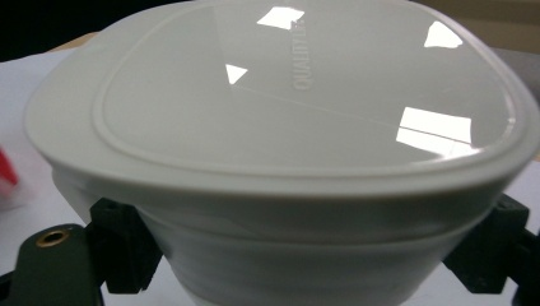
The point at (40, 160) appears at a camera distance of 25.8cm.
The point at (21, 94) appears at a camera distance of 33.6cm.
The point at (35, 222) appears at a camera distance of 21.1cm.
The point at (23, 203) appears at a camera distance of 22.4cm.
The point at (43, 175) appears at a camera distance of 24.5cm.
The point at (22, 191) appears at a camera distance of 23.2cm.
